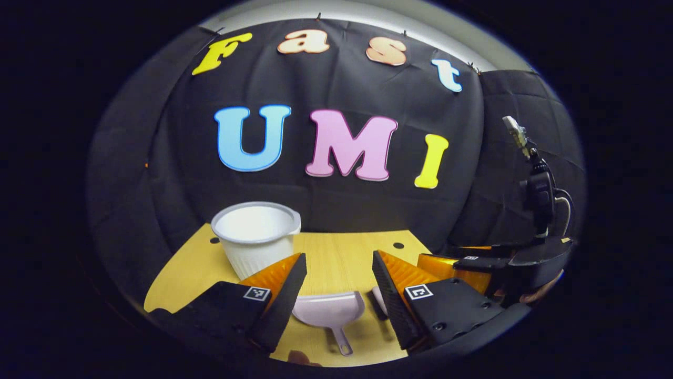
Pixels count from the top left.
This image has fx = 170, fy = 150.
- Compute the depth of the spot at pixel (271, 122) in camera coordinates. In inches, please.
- approximately 18.7 inches
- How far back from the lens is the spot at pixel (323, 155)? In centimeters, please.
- approximately 54.1 centimeters
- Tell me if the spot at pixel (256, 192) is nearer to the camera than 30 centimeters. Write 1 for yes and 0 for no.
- 0
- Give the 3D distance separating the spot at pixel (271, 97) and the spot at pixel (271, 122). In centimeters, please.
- approximately 10.2 centimeters
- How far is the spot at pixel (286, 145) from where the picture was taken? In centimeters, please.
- approximately 51.4 centimeters
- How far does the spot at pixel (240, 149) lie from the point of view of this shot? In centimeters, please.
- approximately 49.4 centimeters
